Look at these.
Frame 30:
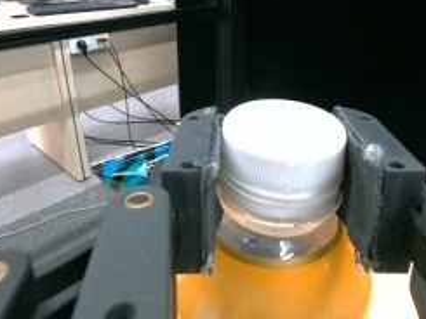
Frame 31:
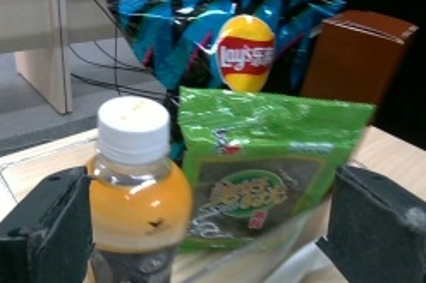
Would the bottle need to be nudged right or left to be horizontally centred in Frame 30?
left
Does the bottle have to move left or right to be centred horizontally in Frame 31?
right
